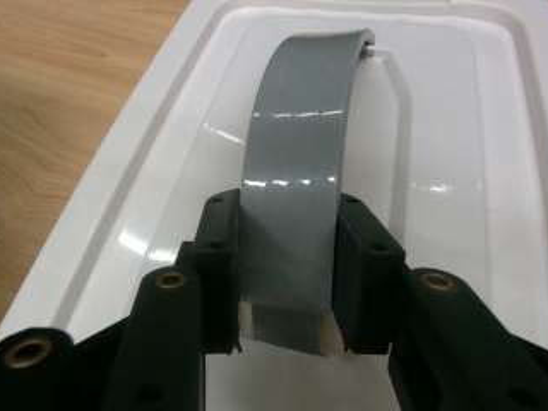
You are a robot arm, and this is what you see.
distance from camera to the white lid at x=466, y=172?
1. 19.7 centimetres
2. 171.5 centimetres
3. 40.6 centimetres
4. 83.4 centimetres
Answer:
1. 19.7 centimetres
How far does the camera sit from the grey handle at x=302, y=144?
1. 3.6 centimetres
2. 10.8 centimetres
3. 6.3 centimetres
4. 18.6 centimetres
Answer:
2. 10.8 centimetres
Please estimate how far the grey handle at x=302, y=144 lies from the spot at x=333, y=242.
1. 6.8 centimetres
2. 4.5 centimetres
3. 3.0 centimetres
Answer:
3. 3.0 centimetres
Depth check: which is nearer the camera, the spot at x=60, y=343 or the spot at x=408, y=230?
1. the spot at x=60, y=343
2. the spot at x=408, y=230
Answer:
1. the spot at x=60, y=343
